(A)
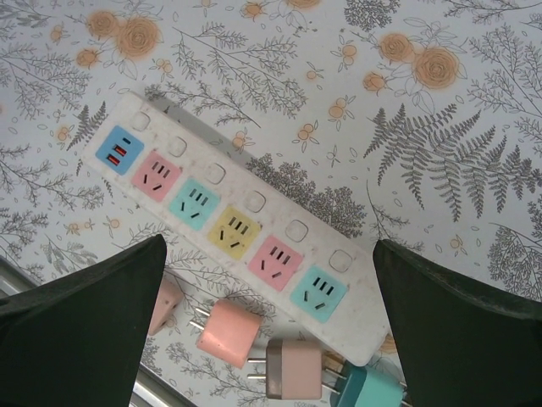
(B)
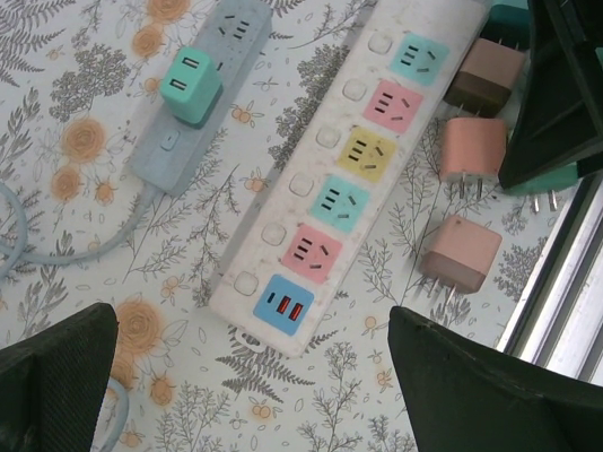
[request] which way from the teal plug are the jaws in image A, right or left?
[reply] left
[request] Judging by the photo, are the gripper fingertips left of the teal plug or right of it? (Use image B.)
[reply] right
